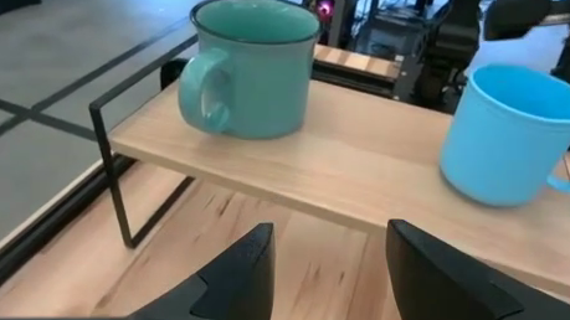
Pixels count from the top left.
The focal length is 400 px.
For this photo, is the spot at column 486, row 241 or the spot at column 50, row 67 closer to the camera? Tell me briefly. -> That would be the spot at column 486, row 241.
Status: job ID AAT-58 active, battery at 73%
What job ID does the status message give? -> The job ID is AAT-58.
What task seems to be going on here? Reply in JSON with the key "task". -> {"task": "picking up or placing mugs on a shelf"}
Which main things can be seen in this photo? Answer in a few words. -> two mugs, a wooden shelf, a wooden tabletop, black gripper fingers
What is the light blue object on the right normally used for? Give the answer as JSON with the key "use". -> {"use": "holding drinks"}
